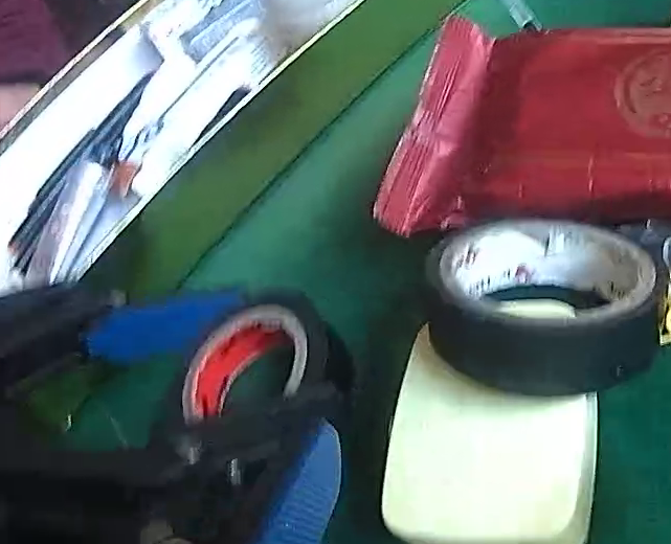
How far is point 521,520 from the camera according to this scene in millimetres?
119

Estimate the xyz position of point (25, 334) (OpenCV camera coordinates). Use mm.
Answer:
(-102, 20, 193)

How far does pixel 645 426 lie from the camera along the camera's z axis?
137 millimetres

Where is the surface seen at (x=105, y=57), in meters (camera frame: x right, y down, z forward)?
(-0.174, -0.149, 0.431)

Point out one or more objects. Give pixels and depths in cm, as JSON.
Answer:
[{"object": "yellow block", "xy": [488, 479], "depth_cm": 12.8}]

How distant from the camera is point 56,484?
4.93 inches

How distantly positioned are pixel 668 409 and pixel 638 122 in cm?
7.7

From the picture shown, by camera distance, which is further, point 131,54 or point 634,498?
point 131,54

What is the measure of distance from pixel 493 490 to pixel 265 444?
6.3 cm

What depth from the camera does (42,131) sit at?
1.373 feet

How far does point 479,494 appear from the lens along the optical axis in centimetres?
12.7

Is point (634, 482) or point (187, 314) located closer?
point (634, 482)

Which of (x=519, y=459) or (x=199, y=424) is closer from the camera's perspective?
(x=519, y=459)

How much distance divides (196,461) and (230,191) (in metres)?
0.152

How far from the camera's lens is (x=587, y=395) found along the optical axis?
12.9cm

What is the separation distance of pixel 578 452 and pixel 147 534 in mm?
91

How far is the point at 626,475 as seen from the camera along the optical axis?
0.433 ft

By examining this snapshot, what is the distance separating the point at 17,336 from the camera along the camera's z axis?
19.1 centimetres
